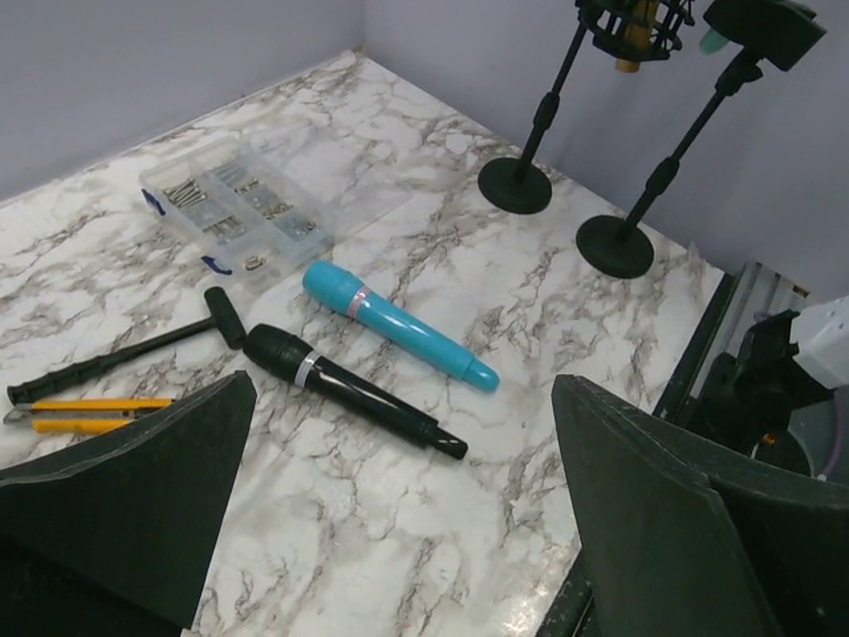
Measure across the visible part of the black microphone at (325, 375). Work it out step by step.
Actual span ~ 23.5 cm
Endpoints: (247, 336), (467, 447)
Span in pixels = sqrt((467 - 247)**2 + (447 - 336)**2) = 246 px
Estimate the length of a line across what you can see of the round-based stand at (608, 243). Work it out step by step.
Actual span ~ 10.7 cm
Endpoints: (580, 227), (648, 267)
Span in pixels = sqrt((648 - 580)**2 + (267 - 227)**2) = 79 px
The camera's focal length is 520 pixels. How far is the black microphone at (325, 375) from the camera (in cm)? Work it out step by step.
Depth = focal length * actual span / span in pixels = 520 * 23.5 / 246 = 49.7 cm
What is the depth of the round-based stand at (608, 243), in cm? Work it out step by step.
Depth = focal length * actual span / span in pixels = 520 * 10.7 / 79 = 70.4 cm
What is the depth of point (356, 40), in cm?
91.6
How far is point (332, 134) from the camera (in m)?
0.759
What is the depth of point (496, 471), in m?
0.504
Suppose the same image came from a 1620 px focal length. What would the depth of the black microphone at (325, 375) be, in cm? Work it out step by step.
Depth = focal length * actual span / span in pixels = 1620 * 23.5 / 246 = 154.8 cm
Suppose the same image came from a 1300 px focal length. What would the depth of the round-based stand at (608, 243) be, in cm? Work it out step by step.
Depth = focal length * actual span / span in pixels = 1300 * 10.7 / 79 = 176.1 cm
